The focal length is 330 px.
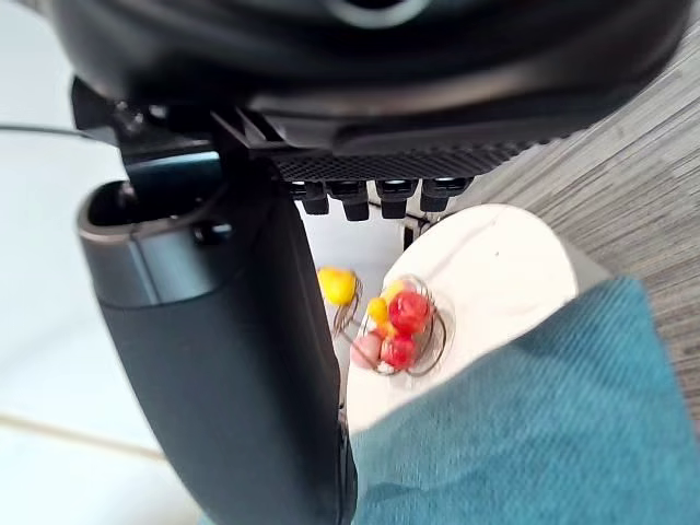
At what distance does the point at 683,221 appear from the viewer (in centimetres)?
69.6

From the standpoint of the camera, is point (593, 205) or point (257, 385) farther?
point (593, 205)

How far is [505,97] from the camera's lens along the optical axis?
47 mm

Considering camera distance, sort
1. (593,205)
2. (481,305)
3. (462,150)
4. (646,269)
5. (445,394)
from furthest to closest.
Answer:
(593,205) → (646,269) → (481,305) → (445,394) → (462,150)

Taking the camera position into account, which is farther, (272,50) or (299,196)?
(299,196)

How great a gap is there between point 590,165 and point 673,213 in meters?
0.330

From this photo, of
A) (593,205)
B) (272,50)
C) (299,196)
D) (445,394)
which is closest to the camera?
(272,50)

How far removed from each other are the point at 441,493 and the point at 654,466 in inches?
2.22

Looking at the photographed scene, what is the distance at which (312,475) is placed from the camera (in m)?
0.071

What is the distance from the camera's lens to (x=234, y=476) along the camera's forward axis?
6.4 cm

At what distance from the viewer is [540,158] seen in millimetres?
1209

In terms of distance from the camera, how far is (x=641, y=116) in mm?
918

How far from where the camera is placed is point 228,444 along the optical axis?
2.46 inches

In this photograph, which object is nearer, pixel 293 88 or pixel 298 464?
pixel 293 88

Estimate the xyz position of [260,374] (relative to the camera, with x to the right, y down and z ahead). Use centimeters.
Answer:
(-1.8, 1.9, 6.0)

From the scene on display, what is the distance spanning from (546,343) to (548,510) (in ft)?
0.133

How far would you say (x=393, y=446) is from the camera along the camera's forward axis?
12.9 centimetres

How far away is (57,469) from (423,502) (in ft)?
2.787

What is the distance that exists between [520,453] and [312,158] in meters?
0.089

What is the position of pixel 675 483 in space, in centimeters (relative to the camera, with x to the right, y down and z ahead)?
(6.4, 4.3, 6.4)

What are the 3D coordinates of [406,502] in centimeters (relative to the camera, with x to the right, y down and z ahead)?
(1.6, 7.6, 10.8)

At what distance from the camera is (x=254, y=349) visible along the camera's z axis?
0.190ft

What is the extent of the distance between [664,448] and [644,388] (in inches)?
0.51
